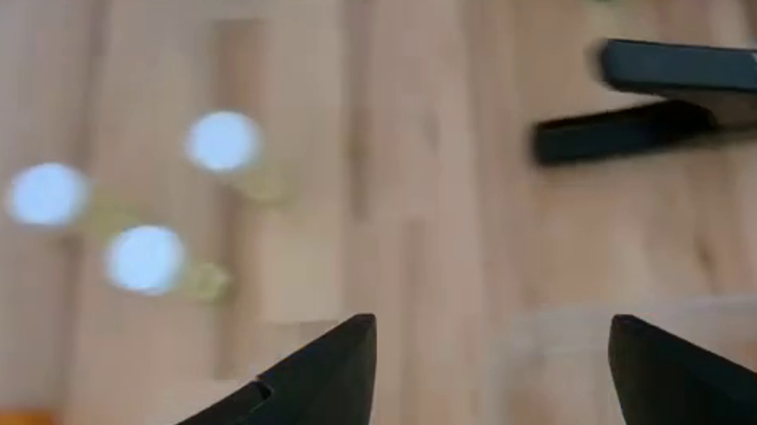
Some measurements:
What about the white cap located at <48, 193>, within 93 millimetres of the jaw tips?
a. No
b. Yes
a.
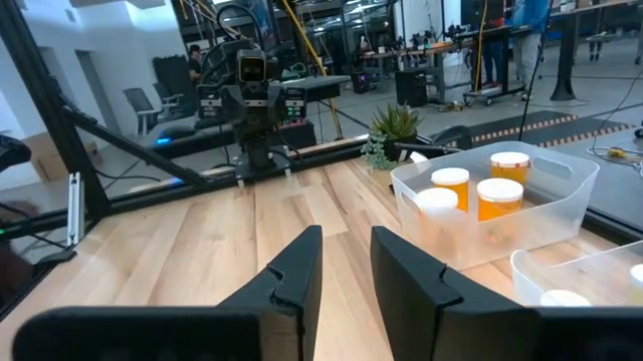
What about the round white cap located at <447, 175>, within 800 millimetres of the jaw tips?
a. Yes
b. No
a.
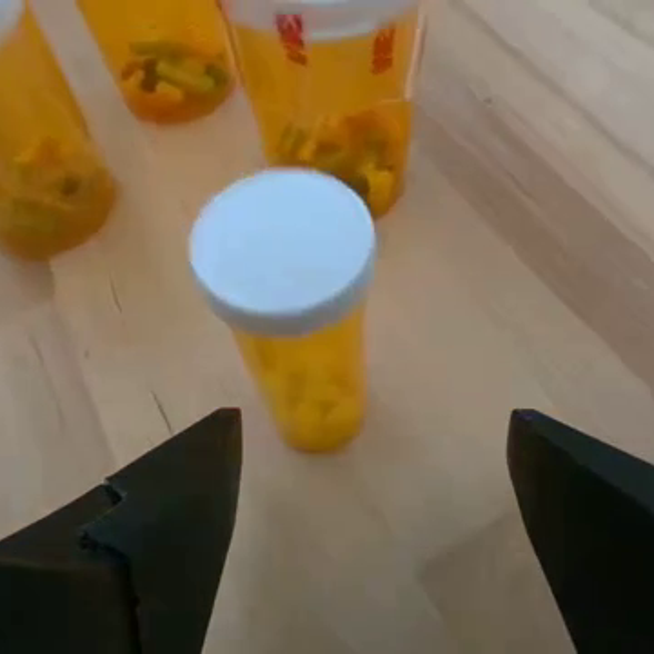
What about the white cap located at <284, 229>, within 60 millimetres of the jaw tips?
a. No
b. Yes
b.
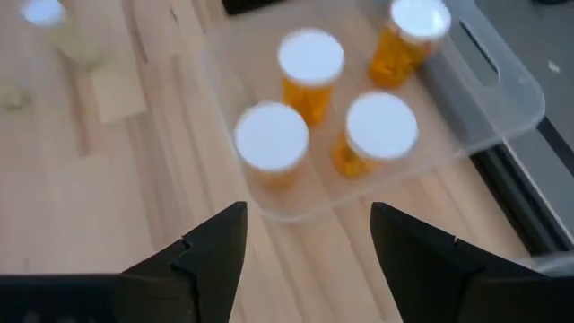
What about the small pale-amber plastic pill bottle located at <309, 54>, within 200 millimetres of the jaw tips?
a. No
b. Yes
b.
